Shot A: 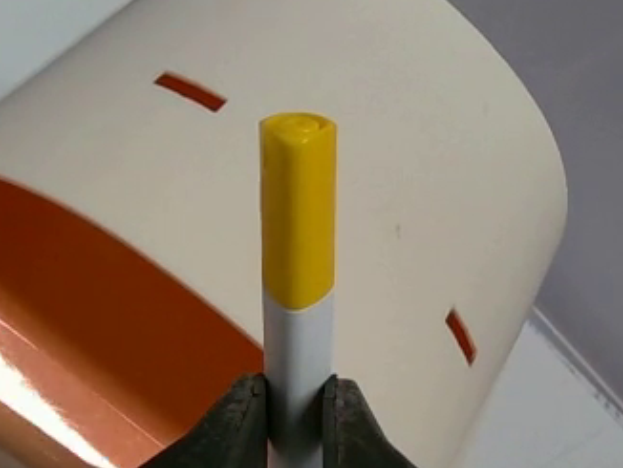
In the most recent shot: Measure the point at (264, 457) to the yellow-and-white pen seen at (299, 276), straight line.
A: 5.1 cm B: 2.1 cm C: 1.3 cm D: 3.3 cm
D

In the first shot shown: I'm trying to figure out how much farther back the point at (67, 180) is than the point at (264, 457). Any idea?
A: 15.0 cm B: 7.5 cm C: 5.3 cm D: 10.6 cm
B

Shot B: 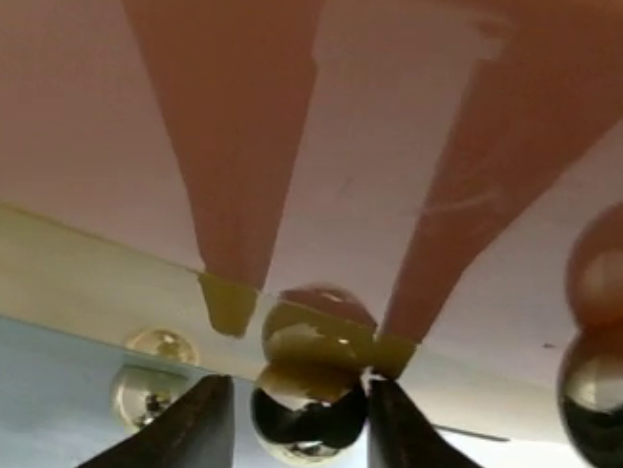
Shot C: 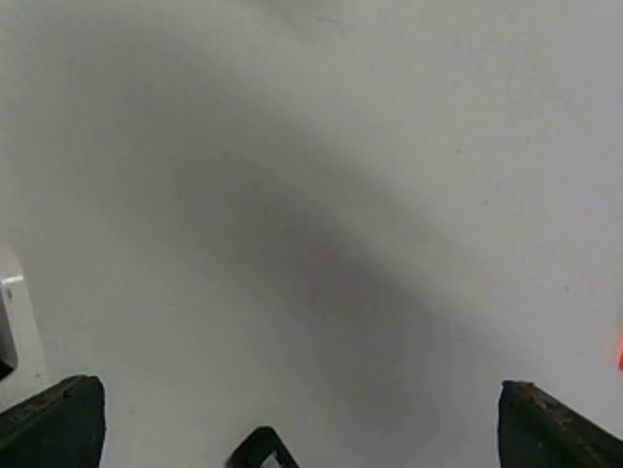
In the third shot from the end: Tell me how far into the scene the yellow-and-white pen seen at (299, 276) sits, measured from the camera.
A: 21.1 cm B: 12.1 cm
B

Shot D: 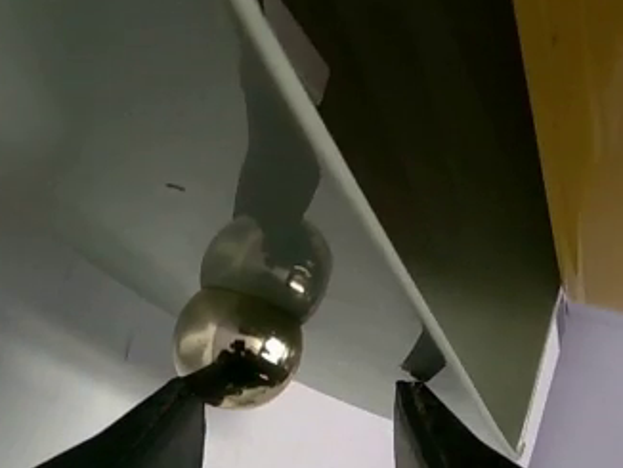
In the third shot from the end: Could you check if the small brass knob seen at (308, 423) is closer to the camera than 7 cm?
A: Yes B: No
B

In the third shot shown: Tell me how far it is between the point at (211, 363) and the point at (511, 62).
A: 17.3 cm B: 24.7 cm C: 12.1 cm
B

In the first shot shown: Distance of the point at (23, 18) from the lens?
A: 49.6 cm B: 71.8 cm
A

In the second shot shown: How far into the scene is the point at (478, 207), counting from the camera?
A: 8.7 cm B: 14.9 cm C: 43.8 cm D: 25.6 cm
A

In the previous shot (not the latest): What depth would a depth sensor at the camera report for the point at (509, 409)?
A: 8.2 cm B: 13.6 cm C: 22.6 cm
B

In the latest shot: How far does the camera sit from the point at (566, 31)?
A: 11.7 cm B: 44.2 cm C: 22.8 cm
A

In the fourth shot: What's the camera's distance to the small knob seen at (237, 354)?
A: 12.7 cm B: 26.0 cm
A

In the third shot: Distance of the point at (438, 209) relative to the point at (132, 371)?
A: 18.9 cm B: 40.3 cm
A

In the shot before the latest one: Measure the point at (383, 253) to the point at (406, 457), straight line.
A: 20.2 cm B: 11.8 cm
B

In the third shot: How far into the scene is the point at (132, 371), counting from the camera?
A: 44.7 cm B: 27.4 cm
B

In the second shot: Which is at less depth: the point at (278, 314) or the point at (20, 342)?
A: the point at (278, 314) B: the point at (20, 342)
A

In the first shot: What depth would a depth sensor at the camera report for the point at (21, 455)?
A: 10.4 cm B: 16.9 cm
B

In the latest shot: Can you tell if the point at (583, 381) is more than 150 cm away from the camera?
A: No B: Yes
A

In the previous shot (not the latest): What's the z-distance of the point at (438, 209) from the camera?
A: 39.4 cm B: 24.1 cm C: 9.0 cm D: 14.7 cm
A

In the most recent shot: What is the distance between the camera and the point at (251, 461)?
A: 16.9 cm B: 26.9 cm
B

